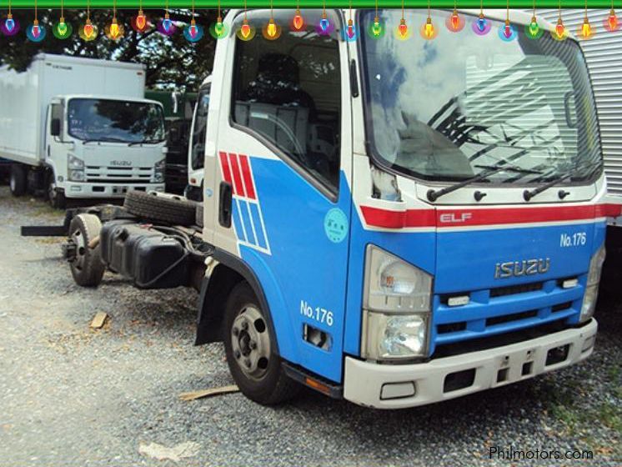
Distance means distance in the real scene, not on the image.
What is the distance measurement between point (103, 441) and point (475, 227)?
94.4 inches

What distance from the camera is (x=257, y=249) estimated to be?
13.0ft

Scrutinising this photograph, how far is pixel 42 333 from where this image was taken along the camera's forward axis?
574 centimetres

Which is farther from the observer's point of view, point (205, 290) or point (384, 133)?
point (205, 290)

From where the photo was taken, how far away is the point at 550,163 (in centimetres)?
378

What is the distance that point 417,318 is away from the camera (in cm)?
324

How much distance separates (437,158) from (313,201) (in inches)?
27.2

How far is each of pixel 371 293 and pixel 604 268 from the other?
3705 millimetres

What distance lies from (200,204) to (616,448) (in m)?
4.08

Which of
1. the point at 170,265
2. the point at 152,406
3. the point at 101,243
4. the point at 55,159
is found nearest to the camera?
the point at 152,406

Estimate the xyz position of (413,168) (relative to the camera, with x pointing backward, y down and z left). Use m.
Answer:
(-3.24, -0.32, -0.51)

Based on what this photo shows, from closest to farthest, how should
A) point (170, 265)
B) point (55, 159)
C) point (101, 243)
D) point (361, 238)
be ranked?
point (361, 238)
point (170, 265)
point (101, 243)
point (55, 159)

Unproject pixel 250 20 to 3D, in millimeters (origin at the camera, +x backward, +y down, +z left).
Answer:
(-4148, -1344, 381)

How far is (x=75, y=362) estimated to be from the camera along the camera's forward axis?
5.08 m

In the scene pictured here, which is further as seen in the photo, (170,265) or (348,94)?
(170,265)

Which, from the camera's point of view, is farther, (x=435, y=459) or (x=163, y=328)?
(x=163, y=328)

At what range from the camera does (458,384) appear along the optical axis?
341cm

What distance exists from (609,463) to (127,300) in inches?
193

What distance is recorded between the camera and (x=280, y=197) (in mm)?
3768

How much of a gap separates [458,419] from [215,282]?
1.81 m

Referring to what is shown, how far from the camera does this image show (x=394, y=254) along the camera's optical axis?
3172mm

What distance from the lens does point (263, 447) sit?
3699 millimetres

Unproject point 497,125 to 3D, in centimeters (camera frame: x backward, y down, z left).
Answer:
(-360, -59, -102)
